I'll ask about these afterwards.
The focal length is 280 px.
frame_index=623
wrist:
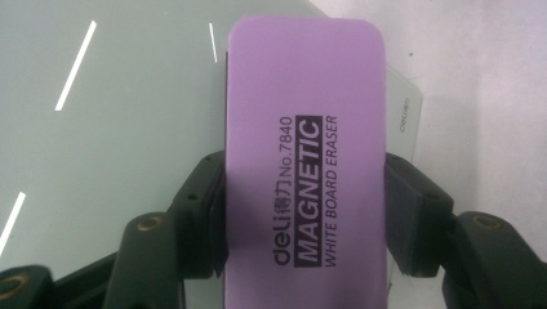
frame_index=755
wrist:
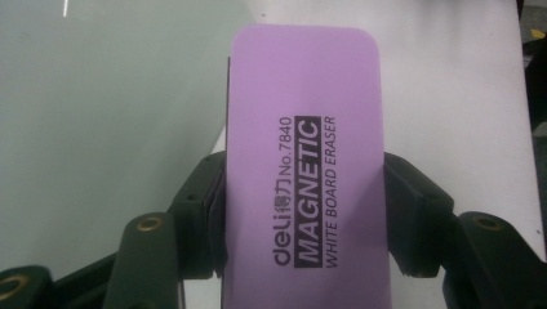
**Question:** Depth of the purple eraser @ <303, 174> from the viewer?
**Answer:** about 3.1 inches

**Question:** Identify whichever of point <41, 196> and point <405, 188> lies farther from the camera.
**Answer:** point <41, 196>

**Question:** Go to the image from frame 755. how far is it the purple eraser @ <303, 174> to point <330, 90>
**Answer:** about 1.0 inches

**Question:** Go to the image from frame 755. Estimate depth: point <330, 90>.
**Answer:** about 3.2 inches

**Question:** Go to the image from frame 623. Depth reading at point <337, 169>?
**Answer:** about 3.1 inches

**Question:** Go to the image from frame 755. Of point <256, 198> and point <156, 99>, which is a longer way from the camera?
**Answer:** point <156, 99>

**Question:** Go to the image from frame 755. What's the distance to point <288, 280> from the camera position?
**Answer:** about 2.9 inches

